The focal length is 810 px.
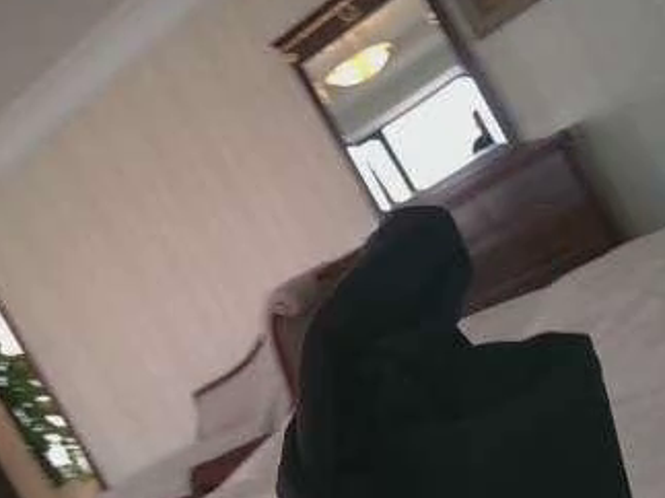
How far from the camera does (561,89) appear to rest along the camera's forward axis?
11.272 feet

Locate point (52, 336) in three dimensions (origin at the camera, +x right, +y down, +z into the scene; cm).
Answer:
(-161.7, 50.4, 453.9)

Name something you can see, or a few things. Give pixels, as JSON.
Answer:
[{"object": "clothes", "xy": [453, 418]}]

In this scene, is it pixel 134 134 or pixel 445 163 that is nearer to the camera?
pixel 445 163

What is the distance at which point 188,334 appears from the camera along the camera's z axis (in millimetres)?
4239

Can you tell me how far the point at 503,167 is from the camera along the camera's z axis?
3.10 metres

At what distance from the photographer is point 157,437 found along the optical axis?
4.42 metres

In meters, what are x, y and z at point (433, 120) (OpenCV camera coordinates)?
(0.430, -0.548, 3.614)

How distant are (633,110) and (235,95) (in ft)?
5.76

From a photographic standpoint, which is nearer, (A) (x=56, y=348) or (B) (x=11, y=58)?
(B) (x=11, y=58)

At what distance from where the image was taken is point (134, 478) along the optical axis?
3950 millimetres

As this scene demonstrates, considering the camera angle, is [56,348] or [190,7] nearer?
[190,7]

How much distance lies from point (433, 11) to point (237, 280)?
1.56 m

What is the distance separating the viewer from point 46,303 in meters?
4.51

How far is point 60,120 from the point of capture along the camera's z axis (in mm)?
4271

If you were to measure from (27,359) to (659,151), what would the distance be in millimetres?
3514

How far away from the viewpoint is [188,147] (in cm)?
405.7

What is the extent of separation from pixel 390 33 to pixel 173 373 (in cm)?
206.2
